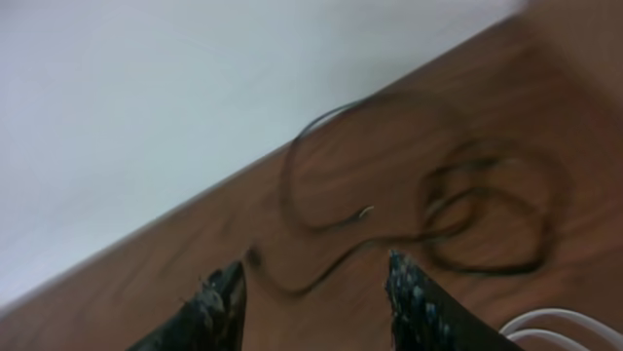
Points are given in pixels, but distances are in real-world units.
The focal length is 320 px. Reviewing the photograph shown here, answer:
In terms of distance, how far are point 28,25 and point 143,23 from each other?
9.2 centimetres

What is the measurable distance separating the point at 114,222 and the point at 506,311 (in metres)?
0.60

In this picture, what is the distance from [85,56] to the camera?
1.027 feet

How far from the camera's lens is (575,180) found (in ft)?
1.20

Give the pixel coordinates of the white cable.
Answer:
[553, 334]

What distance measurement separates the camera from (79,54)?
1.015ft

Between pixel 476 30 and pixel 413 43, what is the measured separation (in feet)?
0.37

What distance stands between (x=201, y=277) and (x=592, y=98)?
59.7cm

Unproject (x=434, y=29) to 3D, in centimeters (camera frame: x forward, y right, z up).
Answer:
(44.6, 17.9, 20.5)

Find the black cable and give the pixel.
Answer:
[428,219]

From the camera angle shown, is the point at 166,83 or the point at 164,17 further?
the point at 166,83

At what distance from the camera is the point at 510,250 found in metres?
0.36

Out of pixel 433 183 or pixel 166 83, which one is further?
pixel 433 183

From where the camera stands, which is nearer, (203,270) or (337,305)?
(337,305)

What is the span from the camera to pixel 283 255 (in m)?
0.47

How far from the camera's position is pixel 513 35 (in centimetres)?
46.2

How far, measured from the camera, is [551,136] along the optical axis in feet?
1.29

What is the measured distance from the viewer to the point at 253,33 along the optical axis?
0.35 m

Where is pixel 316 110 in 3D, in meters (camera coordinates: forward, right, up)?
(0.500, 0.013, 0.100)
